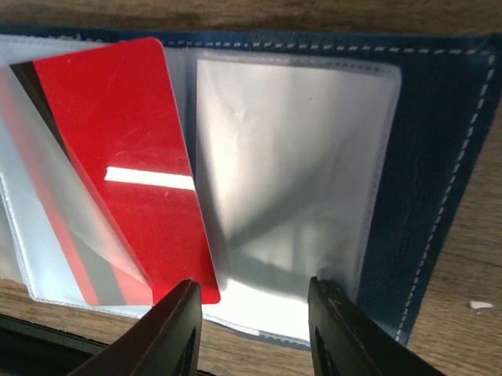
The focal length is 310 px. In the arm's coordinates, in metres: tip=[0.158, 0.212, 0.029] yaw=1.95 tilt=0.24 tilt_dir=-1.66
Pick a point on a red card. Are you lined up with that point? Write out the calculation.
Red card: pixel (110, 98)
Where the gripper would land: (259, 283)
Error right in the picture ≈ -0.041 m
Error up in the picture ≈ 0.059 m
Picture right, in the arm's axes = (cos(yaw), sin(yaw)) = (cos(1.95), sin(1.95)) = (-0.370, 0.929)
Picture up, in the arm's axes = (-sin(yaw), cos(yaw)) = (-0.929, -0.370)
Move = error right * picture right + error up * picture up = -0.041 * (-0.370, 0.929) + 0.059 * (-0.929, -0.370) = (-0.040, -0.060) m
Target = tip + move = (0.158, 0.212) + (-0.040, -0.060) = (0.118, 0.152) m
Distance to move = sqrt((-0.040)^2 + (-0.060)^2) = 0.072 m
Lined up (within 0.02 m)? 0.072 >= 0.02, so no
